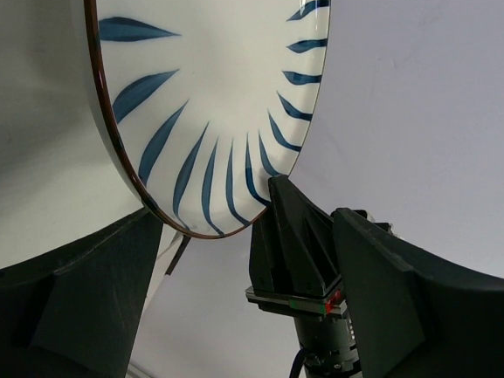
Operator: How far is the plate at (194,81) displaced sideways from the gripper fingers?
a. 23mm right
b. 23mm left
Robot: b.
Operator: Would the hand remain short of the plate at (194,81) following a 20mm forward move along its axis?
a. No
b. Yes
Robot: b.
